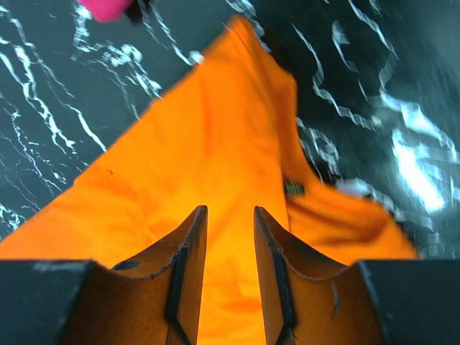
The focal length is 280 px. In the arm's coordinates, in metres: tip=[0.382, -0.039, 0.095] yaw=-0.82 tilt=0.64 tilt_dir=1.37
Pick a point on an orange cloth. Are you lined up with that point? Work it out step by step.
Orange cloth: at (216, 145)
Going straight down, the gripper lands at: (268, 170)
Offset right in the image: about -0.042 m
Offset up in the image: about 0.015 m
Image right, in the arm's axes = (cos(yaw), sin(yaw)) = (cos(-0.82), sin(-0.82)) = (0.682, -0.731)
Image up, in the arm's axes = (-sin(yaw), cos(yaw)) = (0.731, 0.682)
Move = offset right * image right + offset up * image up = -0.042 * (0.682, -0.731) + 0.015 * (0.731, 0.682) = (-0.018, 0.041) m
Goal = tip + move = (0.382, -0.039) + (-0.018, 0.041) = (0.364, 0.002) m
Distance to move = sqrt((-0.018)^2 + 0.041^2) = 0.045 m
Lined up (within 0.02 m)? 0.045 >= 0.02, so no
